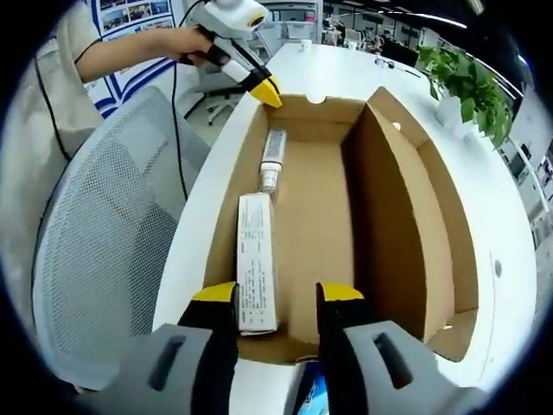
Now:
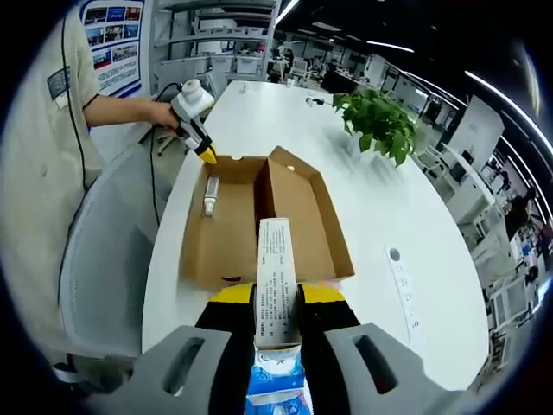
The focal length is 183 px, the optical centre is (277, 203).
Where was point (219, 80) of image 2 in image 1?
[271, 43]
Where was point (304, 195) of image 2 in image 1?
[420, 170]
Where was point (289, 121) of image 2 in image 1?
[365, 78]
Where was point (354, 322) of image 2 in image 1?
on the gripper
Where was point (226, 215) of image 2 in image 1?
[301, 193]
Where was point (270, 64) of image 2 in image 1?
[322, 34]
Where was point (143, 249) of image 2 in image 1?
[161, 242]
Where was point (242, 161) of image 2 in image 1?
[325, 105]
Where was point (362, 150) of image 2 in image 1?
[463, 120]
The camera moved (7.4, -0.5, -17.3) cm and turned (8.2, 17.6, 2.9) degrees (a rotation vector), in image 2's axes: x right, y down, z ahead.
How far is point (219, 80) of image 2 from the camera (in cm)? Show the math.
Match in image 1: (271, 43)
Lens distortion: too large to triangulate
Depth by eye ~ 105.6 cm
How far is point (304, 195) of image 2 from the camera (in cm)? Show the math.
Match in image 1: (420, 170)
Lens distortion: too large to triangulate
Depth by eye ~ 44.6 cm
